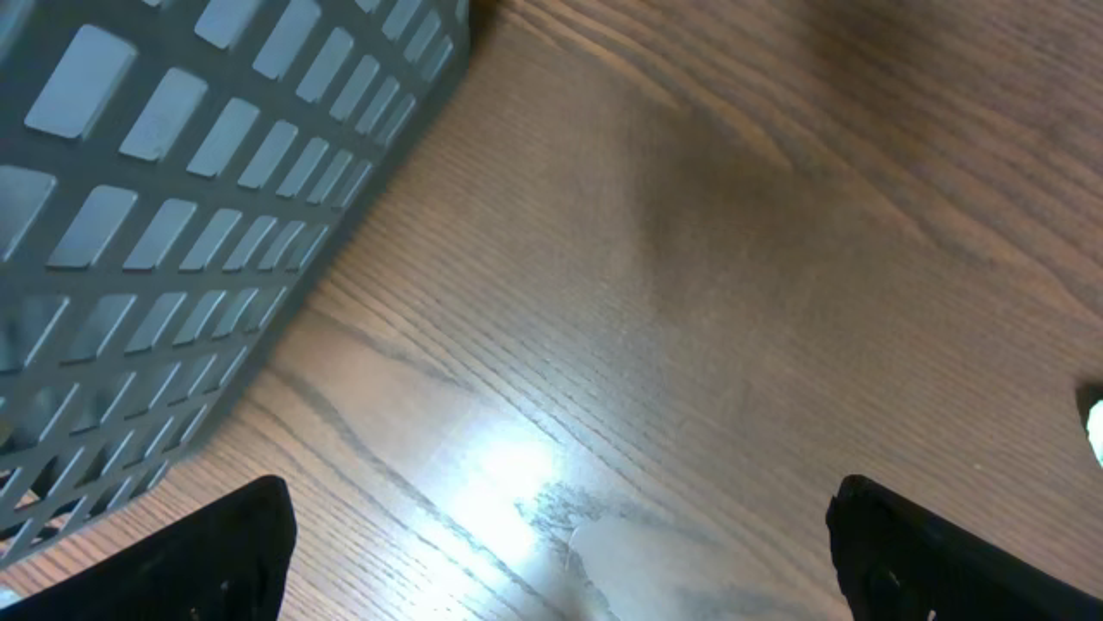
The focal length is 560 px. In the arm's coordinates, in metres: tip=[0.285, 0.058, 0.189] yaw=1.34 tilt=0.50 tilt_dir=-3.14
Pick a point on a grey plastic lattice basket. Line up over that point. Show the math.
Grey plastic lattice basket: at (209, 119)
Going straight down, the gripper lands at: (602, 388)
Offset right in the image ≈ -0.106 m
Offset up in the image ≈ 0.090 m
Image right, in the arm's axes = (cos(yaw), sin(yaw)) = (cos(1.34), sin(1.34)) = (0.229, 0.973)
Image up, in the arm's axes = (-sin(yaw), cos(yaw)) = (-0.973, 0.229)
Move = offset right · image right + offset up · image up = -0.106 · (0.229, 0.973) + 0.090 · (-0.973, 0.229) = (-0.112, -0.083) m
Target = tip + move = (0.285, 0.058) + (-0.112, -0.083) = (0.173, -0.025) m
Length of the move = √((-0.112)² + (-0.083)²) = 0.139 m
Already lined up (within 0.02 m)? 0.139 ≥ 0.02, so no
